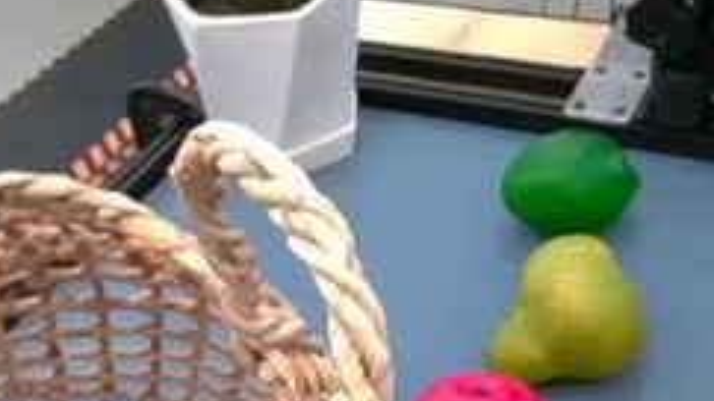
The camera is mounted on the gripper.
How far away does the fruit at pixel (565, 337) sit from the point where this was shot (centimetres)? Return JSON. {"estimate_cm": 51.8}
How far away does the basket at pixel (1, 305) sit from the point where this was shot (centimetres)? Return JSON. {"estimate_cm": 44.8}
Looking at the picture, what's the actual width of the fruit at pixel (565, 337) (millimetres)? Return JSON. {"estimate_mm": 72}
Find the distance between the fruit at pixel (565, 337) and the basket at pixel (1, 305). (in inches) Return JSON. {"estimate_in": 11.4}
